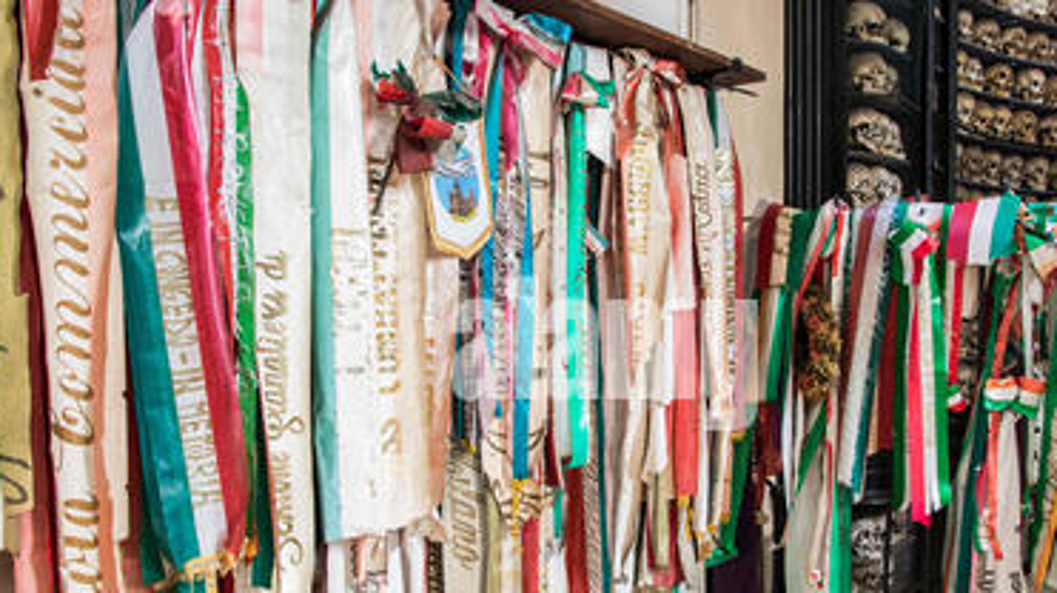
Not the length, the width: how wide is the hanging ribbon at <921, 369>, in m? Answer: 0.09 meters.
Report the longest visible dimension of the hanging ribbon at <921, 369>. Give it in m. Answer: 0.65 meters.
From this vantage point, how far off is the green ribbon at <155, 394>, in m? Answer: 1.12 meters.
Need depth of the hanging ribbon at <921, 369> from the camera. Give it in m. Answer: 1.91 meters.
